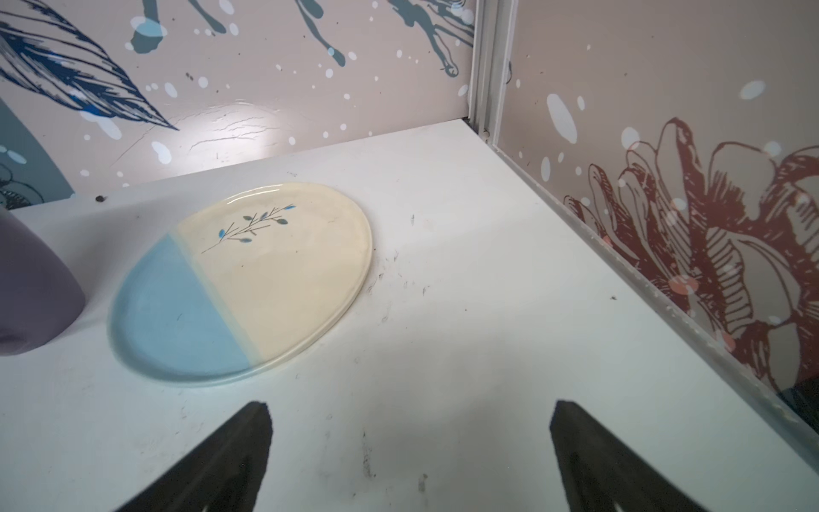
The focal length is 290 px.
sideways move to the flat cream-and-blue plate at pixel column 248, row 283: 13.6cm to the left.
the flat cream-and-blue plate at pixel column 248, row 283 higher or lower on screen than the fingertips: Higher.
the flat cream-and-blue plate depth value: 23.9cm.
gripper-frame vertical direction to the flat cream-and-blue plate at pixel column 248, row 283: Down.
